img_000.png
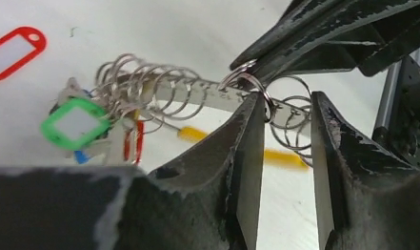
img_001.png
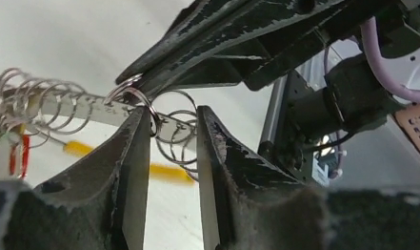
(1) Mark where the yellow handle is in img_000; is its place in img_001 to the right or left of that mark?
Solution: left
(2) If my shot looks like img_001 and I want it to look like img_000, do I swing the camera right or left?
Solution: left
